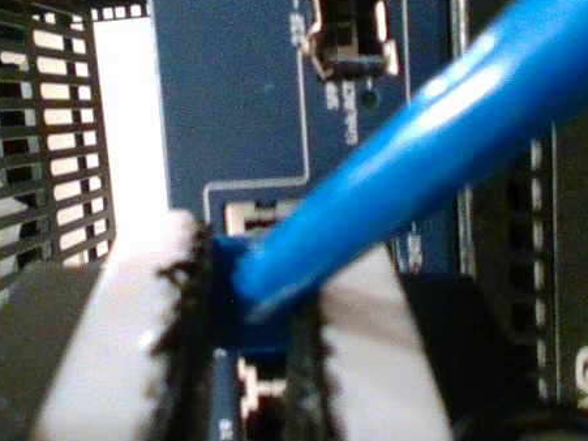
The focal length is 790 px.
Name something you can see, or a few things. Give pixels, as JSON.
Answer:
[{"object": "cable", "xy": [460, 111]}]

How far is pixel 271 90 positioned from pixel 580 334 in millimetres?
59

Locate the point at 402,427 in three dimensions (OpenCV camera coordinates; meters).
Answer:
(0.009, 0.017, 0.065)

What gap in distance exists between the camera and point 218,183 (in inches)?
5.00

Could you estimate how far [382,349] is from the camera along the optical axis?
0.250 ft

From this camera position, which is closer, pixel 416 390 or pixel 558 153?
pixel 416 390

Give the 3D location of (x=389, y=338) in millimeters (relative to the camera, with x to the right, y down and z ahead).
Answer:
(9, 12, 78)

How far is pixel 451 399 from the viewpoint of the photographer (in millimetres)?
69

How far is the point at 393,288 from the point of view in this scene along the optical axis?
0.288 ft

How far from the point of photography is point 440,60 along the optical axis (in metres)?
0.122

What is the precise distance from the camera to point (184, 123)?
125mm

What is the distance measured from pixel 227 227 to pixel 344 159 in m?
0.022

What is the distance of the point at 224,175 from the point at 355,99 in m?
0.024

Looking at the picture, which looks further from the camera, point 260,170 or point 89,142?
point 89,142

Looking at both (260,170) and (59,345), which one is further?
(260,170)

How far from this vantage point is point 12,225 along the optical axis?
16.25 inches

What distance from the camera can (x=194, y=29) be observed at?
0.122 meters

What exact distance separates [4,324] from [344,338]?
34 millimetres
